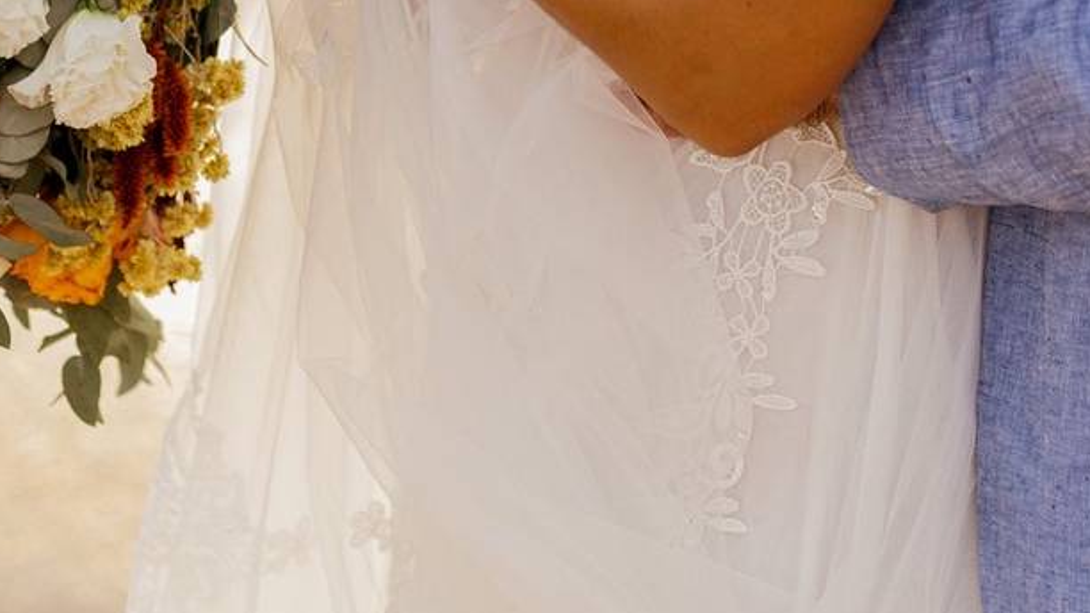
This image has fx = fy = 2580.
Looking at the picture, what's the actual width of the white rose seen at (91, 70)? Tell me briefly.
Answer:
Looks like 0.06 m.
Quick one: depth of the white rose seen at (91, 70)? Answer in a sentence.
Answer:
That's 1.21 m.
